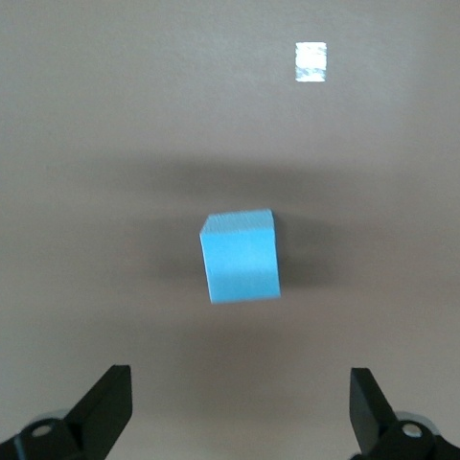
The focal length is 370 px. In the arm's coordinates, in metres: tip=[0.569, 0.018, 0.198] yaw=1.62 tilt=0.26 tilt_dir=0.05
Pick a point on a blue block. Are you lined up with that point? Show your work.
Blue block: at (238, 240)
Going straight down, the gripper lands at: (252, 253)
Offset right in the image: about -0.010 m
Offset up in the image: about 0.011 m
Image right, in the arm's axes = (cos(yaw), sin(yaw)) = (cos(1.62), sin(1.62)) = (-0.049, 0.999)
Image up, in the arm's axes = (-sin(yaw), cos(yaw)) = (-0.999, -0.049)
Move = offset right * image right + offset up * image up = -0.010 * (-0.049, 0.999) + 0.011 * (-0.999, -0.049) = (-0.010, -0.011) m
Goal = tip + move = (0.569, 0.018) + (-0.010, -0.011) = (0.559, 0.007) m
Length of the move = sqrt((-0.010)^2 + (-0.011)^2) = 0.015 m
Lined up (within 0.02 m)? 0.015 < 0.02, so yes
